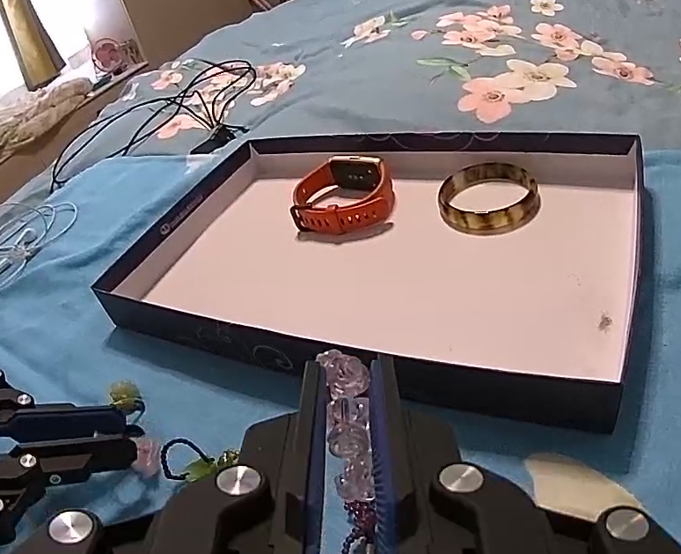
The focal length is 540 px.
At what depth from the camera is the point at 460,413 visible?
216 mm

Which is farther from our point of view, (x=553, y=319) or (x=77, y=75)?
(x=77, y=75)

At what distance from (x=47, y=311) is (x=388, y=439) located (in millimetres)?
366

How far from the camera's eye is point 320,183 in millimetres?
379

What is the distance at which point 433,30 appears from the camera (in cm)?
72.6

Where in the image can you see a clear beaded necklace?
(347, 410)

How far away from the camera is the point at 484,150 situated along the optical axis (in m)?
0.337

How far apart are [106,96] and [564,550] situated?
8.542ft

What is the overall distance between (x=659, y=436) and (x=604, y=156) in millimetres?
185

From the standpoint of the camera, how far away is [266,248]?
35.2cm

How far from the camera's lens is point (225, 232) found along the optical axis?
0.384m

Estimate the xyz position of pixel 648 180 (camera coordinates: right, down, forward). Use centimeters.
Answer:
(18.7, -5.6, 28.6)

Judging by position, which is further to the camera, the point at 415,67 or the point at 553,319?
the point at 415,67

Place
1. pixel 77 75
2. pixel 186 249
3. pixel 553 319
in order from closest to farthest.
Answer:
pixel 553 319 < pixel 186 249 < pixel 77 75

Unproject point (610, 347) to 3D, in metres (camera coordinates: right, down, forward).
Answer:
(0.118, 0.032, 0.216)

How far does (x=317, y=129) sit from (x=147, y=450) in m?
0.466

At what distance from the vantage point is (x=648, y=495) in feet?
0.528

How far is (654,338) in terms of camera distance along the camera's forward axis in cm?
21.1
